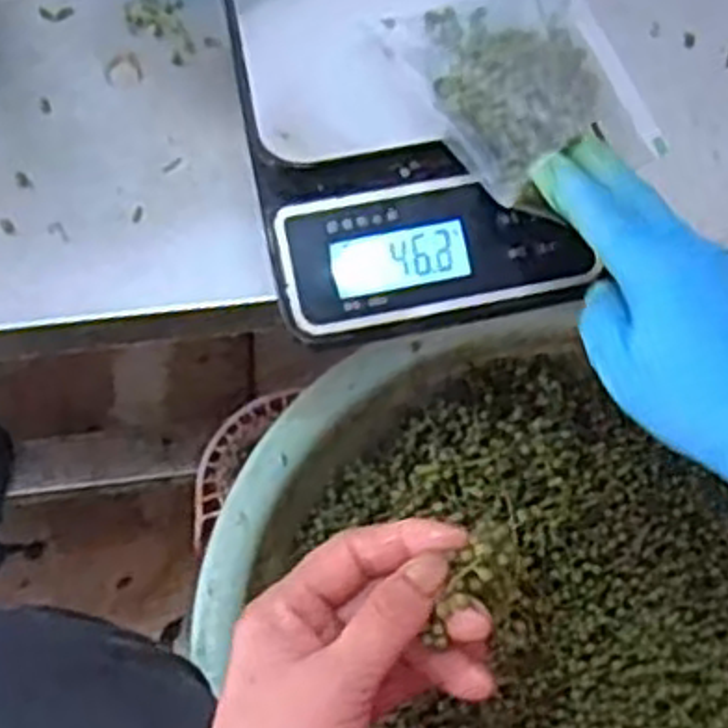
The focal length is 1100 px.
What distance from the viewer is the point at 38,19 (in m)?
0.603

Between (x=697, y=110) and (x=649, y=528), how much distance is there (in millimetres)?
223

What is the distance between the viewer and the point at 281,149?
0.493 meters

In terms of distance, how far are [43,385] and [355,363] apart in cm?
46.7

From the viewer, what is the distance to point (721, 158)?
0.528m

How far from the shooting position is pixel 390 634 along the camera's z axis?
0.371m

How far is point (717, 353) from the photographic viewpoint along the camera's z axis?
0.379 meters

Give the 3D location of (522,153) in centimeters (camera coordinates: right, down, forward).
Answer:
(6.6, -8.7, 44.5)

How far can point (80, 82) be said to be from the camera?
580mm

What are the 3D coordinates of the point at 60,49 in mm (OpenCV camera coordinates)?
(-159, -168, 592)

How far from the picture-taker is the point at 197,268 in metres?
0.518

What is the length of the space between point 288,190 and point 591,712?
0.289 metres

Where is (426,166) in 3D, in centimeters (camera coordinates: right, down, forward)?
(2.9, -9.0, 49.5)

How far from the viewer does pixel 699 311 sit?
1.267 ft

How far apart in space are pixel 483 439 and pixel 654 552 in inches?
4.32

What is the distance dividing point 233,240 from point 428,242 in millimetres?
94

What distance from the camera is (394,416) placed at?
0.637 metres

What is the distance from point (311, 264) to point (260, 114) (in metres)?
0.073
